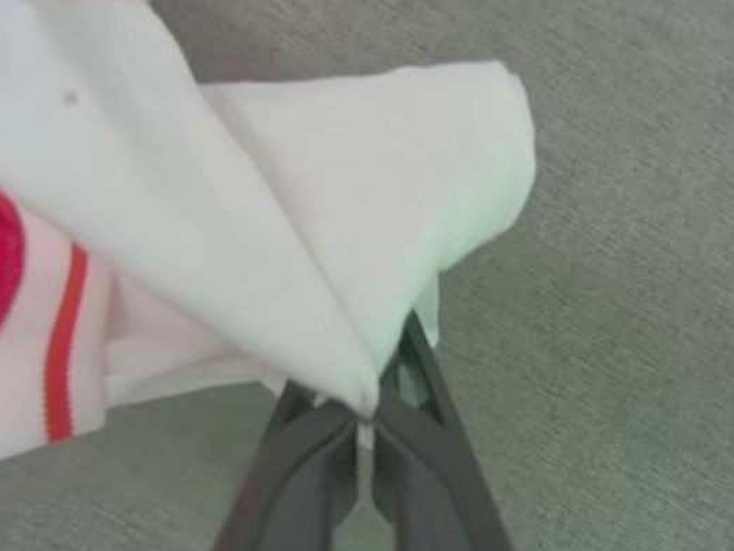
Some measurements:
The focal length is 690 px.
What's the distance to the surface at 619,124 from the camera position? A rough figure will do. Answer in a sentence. The camera is 17cm from the surface at 619,124.
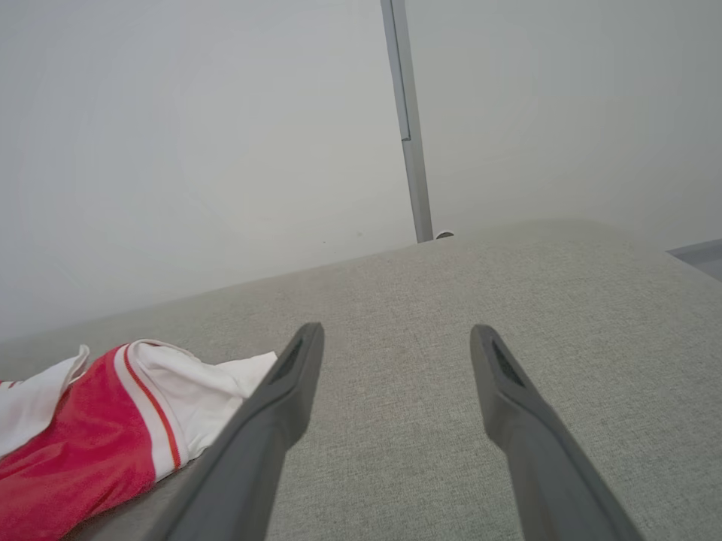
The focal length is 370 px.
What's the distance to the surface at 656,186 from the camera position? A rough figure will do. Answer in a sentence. The camera is 71cm from the surface at 656,186.
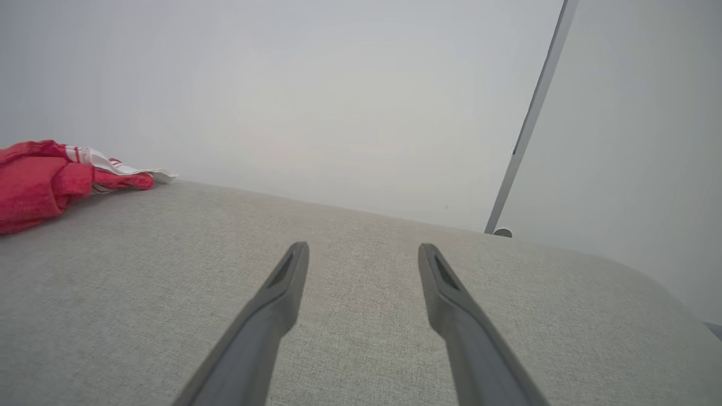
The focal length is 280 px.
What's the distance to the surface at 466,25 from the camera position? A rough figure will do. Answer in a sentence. The camera is 48cm from the surface at 466,25.
